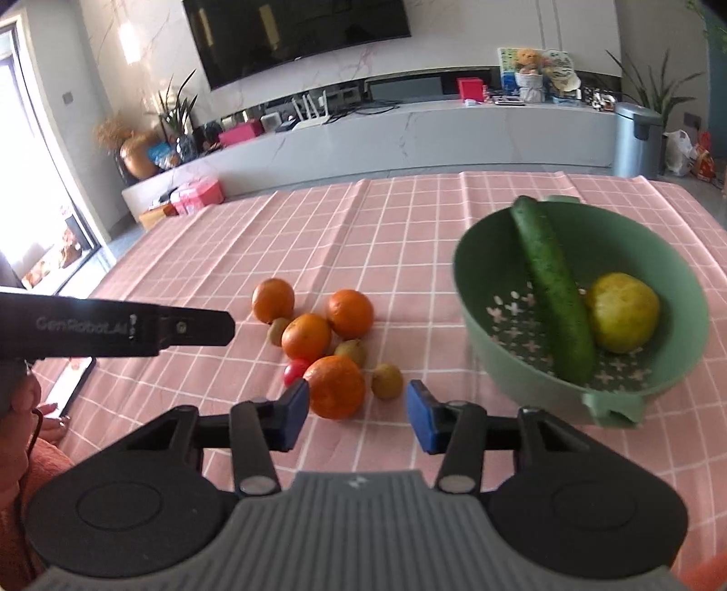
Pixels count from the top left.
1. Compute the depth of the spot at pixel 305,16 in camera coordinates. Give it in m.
~1.260 metres.
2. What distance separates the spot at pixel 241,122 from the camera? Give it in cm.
~185.8 centimetres.
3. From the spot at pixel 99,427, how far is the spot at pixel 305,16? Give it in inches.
~74.9 inches.
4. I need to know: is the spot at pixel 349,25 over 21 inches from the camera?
Yes.
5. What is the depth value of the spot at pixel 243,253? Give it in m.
~0.470 metres.
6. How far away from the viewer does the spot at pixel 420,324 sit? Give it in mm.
~295 millimetres.
